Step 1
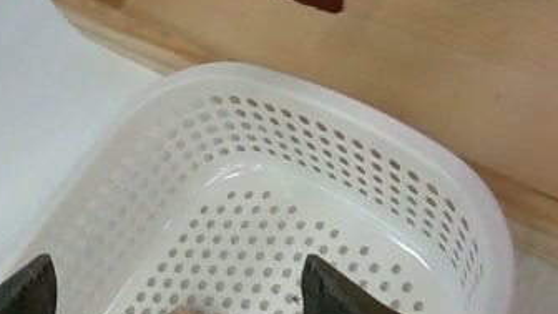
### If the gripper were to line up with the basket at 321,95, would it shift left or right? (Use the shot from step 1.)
right

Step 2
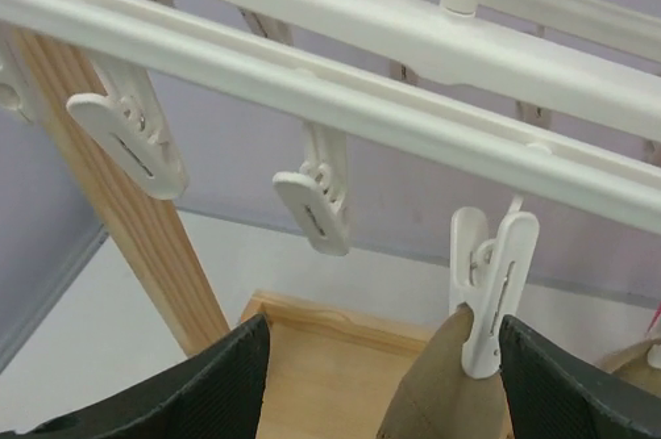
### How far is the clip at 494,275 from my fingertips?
37 millimetres

